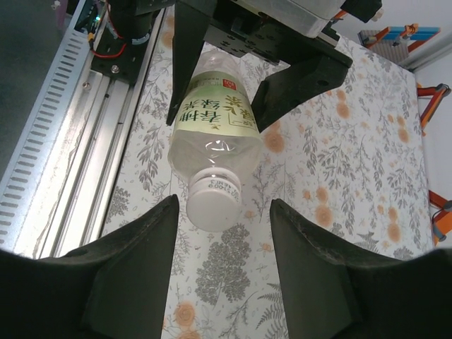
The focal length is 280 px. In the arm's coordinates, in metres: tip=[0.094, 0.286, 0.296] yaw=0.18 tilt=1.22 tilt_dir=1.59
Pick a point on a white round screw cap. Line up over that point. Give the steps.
White round screw cap: at (213, 201)
Spot straight below the gripper: (224, 204)
Offset right in the image ≈ -0.006 m
Offset up in the image ≈ 0.001 m
Image right, in the arm's axes = (cos(yaw), sin(yaw)) = (cos(0.18), sin(0.18)) = (0.984, 0.179)
Image up, in the arm's axes = (-sin(yaw), cos(yaw)) = (-0.179, 0.984)
Move = offset right × image right + offset up × image up = -0.006 × (0.984, 0.179) + 0.001 × (-0.179, 0.984) = (-0.006, 0.000) m
New position = tip + move = (0.094, 0.286) + (-0.006, 0.000) = (0.088, 0.286) m
Distance to move = √((-0.006)² + 0.000²) = 0.006 m
Lined up before moving (within 0.02 m)? 0.006 < 0.02, so yes
